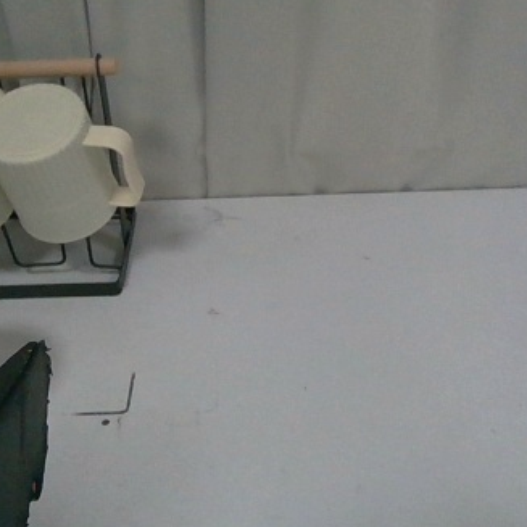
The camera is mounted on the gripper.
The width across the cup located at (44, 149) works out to 8.7 cm.
